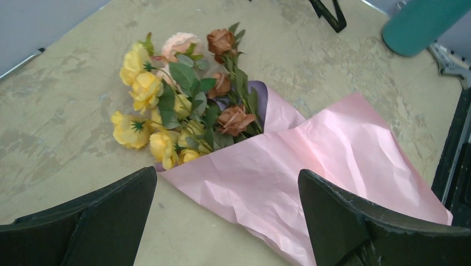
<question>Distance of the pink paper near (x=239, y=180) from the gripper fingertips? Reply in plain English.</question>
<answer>The distance from the fingertips to the pink paper is 17.9 cm.</answer>
